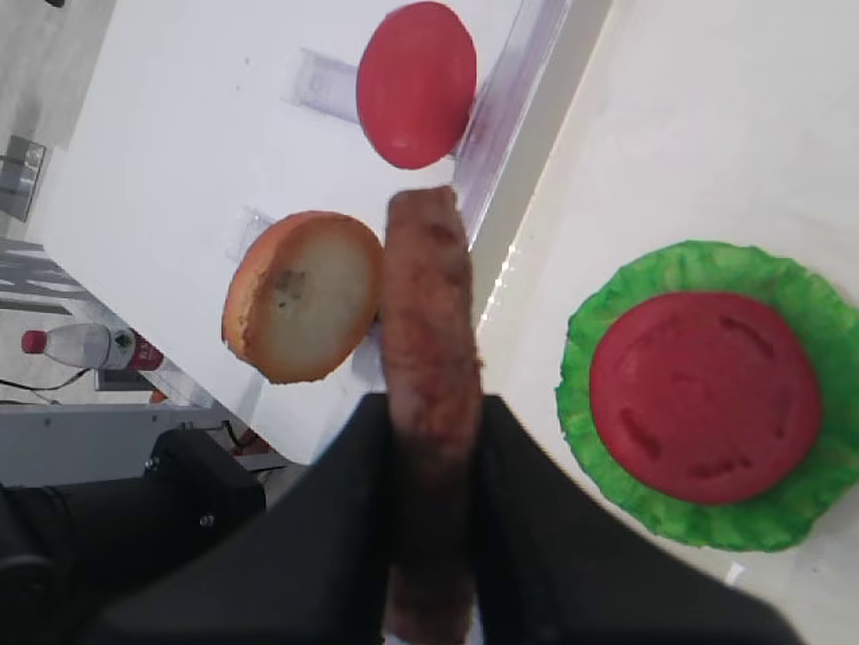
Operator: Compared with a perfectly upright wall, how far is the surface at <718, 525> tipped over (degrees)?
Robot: 86 degrees
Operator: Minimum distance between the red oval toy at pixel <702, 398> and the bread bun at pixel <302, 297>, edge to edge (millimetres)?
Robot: 138 millimeters
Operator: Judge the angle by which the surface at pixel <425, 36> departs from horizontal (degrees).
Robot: 69 degrees
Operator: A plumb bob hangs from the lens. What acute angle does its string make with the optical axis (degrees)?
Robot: 35 degrees
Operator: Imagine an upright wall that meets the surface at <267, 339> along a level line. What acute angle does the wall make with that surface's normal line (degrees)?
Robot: 87 degrees
